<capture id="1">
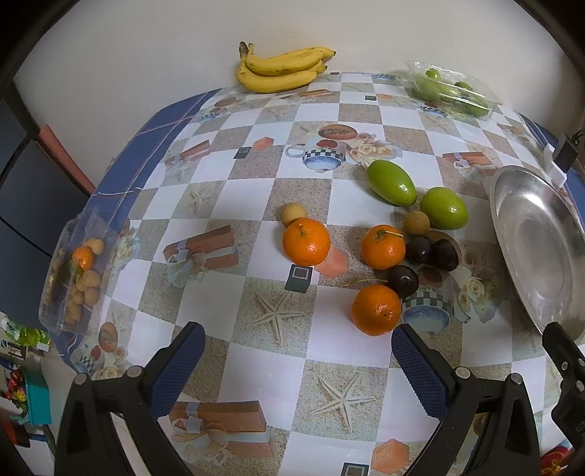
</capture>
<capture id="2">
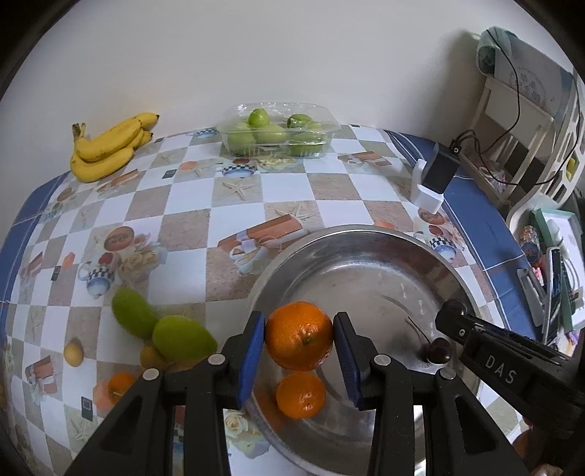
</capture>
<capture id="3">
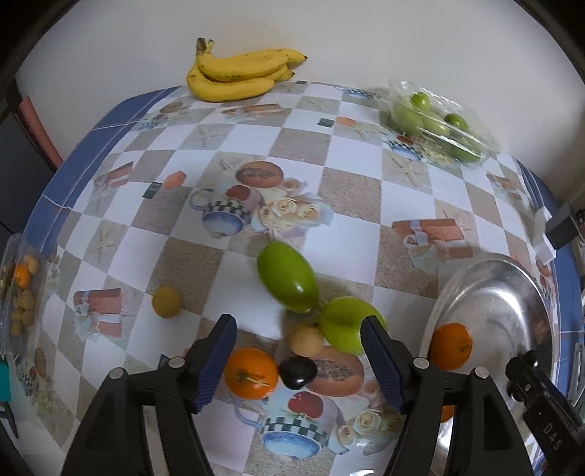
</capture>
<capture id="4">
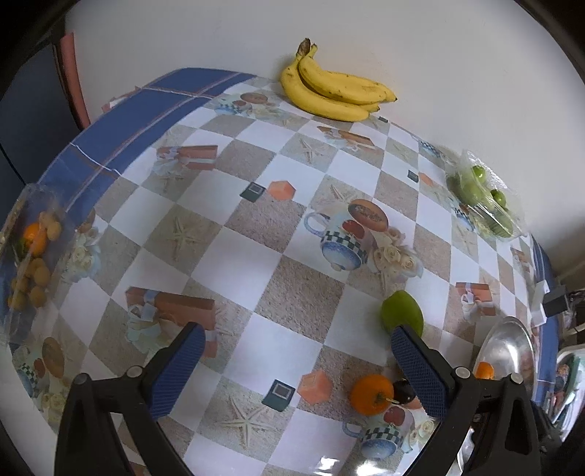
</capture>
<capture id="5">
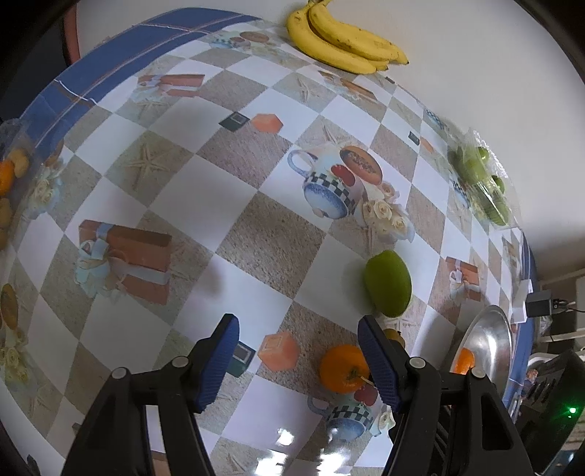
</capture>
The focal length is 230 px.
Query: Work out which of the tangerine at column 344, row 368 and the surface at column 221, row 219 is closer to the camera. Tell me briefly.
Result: Looks like the tangerine at column 344, row 368.
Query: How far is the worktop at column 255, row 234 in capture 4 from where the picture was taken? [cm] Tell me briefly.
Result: It's about 21.7 cm away.
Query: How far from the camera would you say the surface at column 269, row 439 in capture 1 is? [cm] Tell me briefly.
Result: The depth is 13.5 cm.
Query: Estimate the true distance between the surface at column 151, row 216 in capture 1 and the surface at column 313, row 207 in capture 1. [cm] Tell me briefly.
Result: Best guess: 23.0 cm.
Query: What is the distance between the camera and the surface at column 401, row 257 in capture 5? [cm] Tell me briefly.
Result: It's roughly 20.3 cm from the lens.
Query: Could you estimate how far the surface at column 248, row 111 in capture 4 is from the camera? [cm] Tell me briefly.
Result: Around 30.5 cm.
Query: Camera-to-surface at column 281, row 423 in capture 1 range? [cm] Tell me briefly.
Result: It's 14.1 cm away.
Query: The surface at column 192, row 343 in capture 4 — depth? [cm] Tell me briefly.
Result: The depth is 8.9 cm.
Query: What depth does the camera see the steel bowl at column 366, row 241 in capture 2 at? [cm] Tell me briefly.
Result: The depth is 22.2 cm.
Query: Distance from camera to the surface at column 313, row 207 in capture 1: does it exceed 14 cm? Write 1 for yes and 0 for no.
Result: 1
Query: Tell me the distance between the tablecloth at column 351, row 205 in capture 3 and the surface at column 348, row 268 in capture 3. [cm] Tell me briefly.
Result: Looks like 6.7 cm.
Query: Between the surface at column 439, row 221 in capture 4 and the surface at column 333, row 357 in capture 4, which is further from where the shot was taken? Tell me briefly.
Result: It's the surface at column 439, row 221 in capture 4.
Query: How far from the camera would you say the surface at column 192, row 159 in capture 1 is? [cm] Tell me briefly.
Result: Maybe 30.9 cm.
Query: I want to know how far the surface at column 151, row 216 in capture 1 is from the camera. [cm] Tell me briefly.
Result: It's 27.1 cm away.
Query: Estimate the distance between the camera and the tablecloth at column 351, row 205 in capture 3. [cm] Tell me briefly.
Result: Somewhere near 21.4 cm.
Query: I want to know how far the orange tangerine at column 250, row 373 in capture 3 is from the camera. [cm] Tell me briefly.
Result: Close to 12.5 cm.
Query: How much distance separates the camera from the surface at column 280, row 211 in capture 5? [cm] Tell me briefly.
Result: That's 17.6 cm.
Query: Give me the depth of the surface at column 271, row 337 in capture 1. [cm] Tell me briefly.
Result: It's 17.7 cm away.
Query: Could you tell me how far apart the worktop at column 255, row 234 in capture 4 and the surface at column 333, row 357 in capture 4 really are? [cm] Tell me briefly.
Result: roughly 13.7 cm
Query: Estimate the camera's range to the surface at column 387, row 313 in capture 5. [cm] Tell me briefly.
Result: About 16.7 cm.
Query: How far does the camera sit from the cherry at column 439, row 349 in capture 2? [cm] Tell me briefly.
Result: I'd estimate 16.6 cm.
